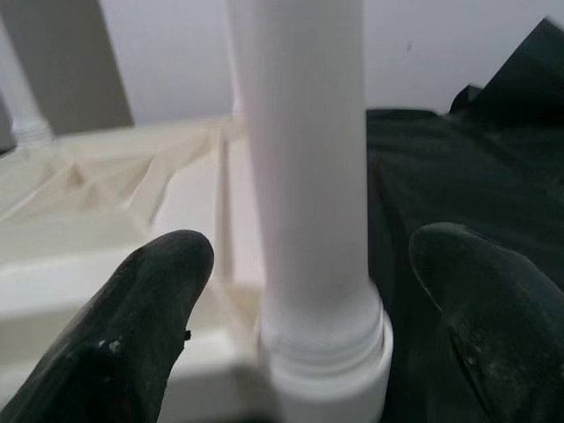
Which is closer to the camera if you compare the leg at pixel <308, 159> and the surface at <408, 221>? The leg at pixel <308, 159>
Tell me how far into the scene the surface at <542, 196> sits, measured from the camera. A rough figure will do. 28 centimeters
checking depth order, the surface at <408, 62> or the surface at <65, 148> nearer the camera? The surface at <65, 148>
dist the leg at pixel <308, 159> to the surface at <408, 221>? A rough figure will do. 19 centimeters
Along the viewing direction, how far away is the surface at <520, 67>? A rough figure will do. 42 centimeters
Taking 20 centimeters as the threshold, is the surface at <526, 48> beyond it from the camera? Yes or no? Yes
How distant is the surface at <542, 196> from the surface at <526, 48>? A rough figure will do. 22 centimeters
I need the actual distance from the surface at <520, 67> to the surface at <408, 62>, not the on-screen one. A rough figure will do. 17 centimeters
